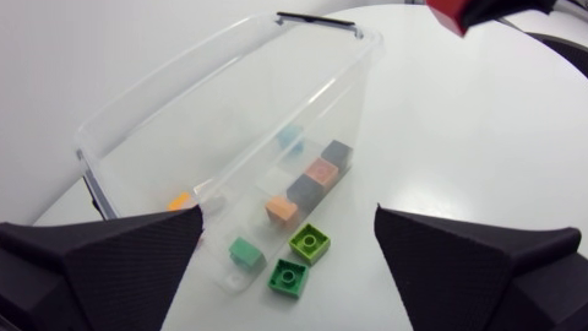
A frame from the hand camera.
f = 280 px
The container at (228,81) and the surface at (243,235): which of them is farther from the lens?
The container at (228,81), I'd say.
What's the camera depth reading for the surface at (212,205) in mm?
Estimated at 147 mm.
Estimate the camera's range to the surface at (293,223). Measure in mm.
Around 300 mm.
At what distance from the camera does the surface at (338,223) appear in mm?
317 mm, roughly.
